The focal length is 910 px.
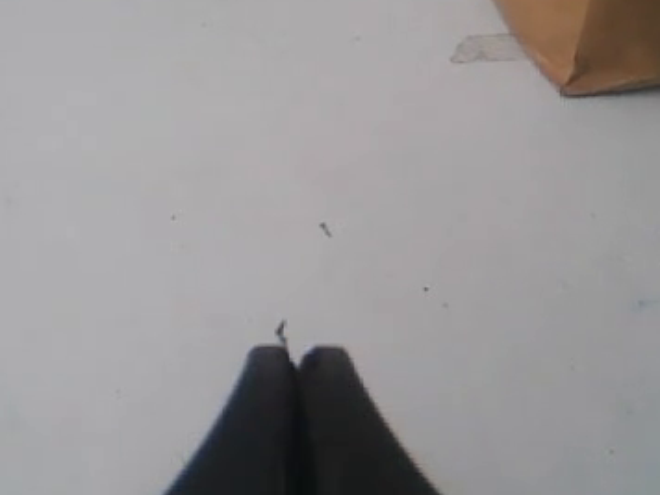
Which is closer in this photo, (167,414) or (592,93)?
(167,414)

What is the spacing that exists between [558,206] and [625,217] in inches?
0.89

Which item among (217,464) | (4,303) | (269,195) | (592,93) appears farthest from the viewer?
(592,93)

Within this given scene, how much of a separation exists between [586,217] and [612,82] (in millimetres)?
73

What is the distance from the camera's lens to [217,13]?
0.419m

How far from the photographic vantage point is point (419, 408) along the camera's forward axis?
273 mm

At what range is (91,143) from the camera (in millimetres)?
354

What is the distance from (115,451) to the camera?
0.263m

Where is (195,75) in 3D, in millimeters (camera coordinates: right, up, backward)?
(-58, 74, -386)

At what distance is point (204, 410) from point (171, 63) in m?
0.178

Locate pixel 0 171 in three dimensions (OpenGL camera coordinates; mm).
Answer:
(-126, 29, -343)

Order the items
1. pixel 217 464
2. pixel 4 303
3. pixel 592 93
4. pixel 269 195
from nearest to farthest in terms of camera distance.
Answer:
1. pixel 217 464
2. pixel 4 303
3. pixel 269 195
4. pixel 592 93

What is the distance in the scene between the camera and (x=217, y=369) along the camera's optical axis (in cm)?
28.2

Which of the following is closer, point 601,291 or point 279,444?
point 279,444

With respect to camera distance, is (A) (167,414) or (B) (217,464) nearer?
(B) (217,464)

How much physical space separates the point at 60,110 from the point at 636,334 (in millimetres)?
234

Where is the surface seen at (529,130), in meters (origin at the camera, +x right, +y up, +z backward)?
(0.078, 0.046, -0.361)

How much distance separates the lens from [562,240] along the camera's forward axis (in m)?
0.321

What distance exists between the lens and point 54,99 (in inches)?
14.70

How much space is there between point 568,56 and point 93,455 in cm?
23.4

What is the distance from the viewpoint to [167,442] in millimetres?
265

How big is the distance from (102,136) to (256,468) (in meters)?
0.290

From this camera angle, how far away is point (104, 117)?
0.365 meters
